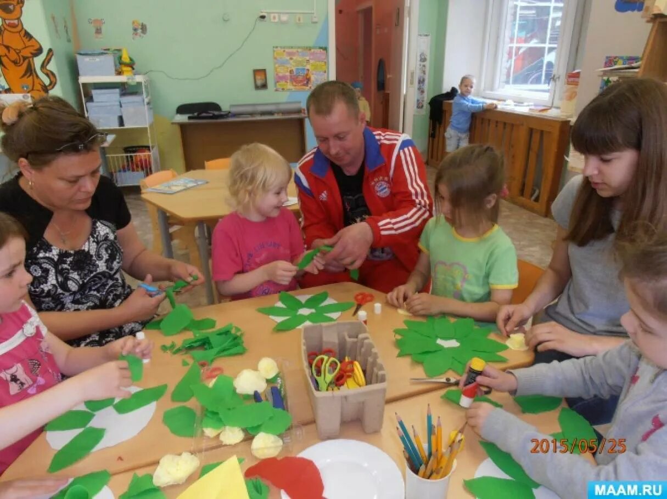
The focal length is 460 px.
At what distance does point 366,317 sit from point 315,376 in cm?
42

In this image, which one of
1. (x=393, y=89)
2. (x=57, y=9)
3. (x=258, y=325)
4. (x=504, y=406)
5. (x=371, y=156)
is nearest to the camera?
(x=504, y=406)

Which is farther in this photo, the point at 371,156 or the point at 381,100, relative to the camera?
the point at 381,100

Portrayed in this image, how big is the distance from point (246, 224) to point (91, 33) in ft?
13.3

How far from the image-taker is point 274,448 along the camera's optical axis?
82 cm

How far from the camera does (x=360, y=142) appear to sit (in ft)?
5.55

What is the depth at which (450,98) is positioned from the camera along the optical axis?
5.67 meters

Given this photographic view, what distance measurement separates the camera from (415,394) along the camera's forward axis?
3.20ft

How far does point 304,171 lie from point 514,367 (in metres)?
1.11

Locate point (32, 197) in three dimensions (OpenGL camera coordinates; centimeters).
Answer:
(-84, 14, -128)

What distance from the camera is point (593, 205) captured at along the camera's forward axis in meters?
1.24

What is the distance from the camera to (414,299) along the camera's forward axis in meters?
1.29

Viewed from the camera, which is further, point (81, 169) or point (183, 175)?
point (183, 175)

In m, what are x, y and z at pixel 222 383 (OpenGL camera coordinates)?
(-0.23, -0.28, -0.96)

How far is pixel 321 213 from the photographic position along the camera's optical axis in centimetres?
188

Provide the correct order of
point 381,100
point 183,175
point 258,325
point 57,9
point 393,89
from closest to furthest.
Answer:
point 258,325 → point 183,175 → point 57,9 → point 393,89 → point 381,100

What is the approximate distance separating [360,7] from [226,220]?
6.40 m

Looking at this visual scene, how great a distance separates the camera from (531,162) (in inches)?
176

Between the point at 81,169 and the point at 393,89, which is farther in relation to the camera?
the point at 393,89

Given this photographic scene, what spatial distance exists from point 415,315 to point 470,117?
4.48m

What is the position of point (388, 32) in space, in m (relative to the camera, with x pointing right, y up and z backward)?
(0.67, 2.63, -5.55)

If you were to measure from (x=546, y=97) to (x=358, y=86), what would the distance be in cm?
297

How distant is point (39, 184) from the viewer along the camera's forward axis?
1245 millimetres
